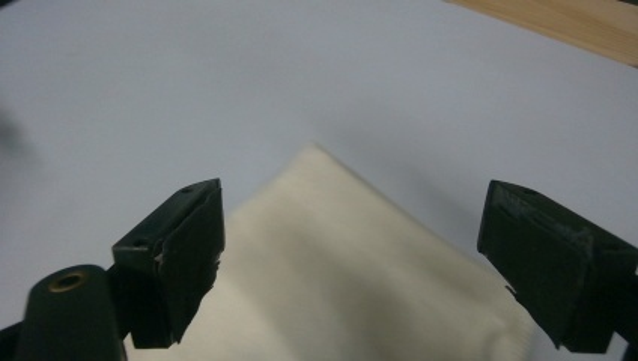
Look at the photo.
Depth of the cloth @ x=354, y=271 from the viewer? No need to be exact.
About 16 centimetres.
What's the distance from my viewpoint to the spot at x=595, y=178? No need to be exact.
Somewhere near 17 centimetres.
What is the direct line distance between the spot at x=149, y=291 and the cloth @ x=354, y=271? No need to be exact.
I'd say 11 centimetres.
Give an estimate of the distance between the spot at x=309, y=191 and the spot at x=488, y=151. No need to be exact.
I get 10 centimetres.
